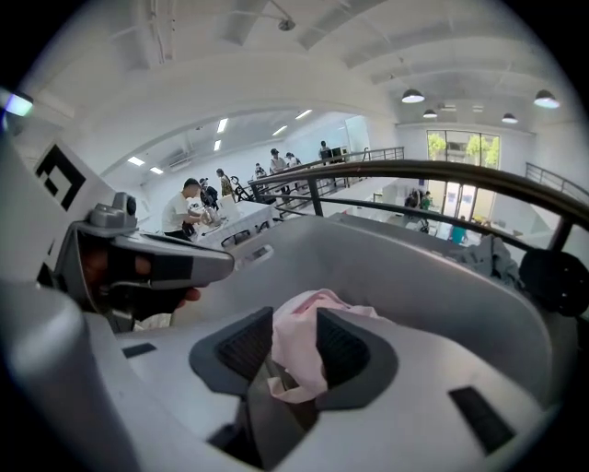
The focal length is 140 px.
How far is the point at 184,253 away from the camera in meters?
0.087

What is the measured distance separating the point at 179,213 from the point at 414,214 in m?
2.351

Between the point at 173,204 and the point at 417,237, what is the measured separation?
2.411m

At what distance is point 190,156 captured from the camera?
438.2 centimetres

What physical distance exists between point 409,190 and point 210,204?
816.7 cm

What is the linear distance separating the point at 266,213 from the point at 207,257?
1364 millimetres

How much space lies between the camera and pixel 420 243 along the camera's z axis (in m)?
0.416

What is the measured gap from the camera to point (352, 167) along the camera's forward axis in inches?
26.72

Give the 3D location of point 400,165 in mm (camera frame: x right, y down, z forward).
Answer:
(467, -322, 491)

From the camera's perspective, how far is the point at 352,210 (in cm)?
382.0

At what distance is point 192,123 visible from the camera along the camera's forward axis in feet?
4.230

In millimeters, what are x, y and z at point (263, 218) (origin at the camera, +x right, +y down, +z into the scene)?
(-339, -194, 1417)

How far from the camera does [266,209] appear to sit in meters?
1.410

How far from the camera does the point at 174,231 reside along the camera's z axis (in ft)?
5.124

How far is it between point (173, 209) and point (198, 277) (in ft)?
6.971

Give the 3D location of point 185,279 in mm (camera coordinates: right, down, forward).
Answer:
(-88, 34, 91)

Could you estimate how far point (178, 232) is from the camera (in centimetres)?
160.6
